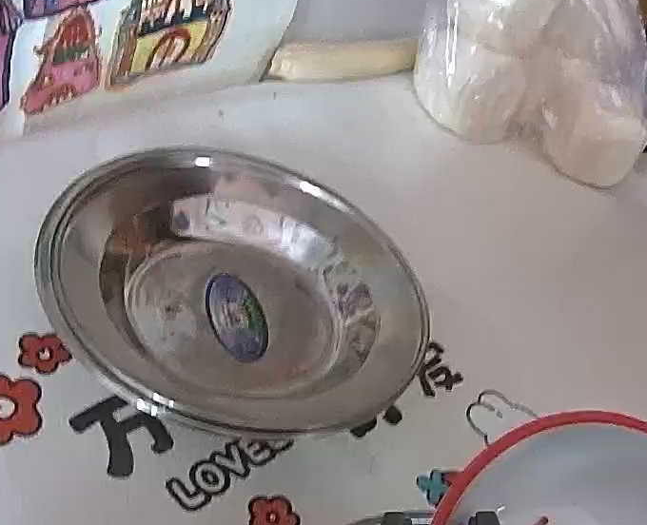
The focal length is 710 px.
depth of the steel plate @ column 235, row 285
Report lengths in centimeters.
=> approximately 30.6 cm
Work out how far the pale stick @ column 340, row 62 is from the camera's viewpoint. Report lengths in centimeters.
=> approximately 48.2 cm
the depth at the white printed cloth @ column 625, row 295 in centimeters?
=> approximately 43.3 cm
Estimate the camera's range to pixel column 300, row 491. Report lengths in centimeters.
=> approximately 24.8 cm
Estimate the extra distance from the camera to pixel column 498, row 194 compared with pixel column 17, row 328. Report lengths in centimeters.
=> approximately 20.9 cm
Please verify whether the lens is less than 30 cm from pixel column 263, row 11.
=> nope
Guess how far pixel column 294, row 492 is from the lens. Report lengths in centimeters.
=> approximately 24.7 cm
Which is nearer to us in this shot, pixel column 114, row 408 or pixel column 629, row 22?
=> pixel column 114, row 408
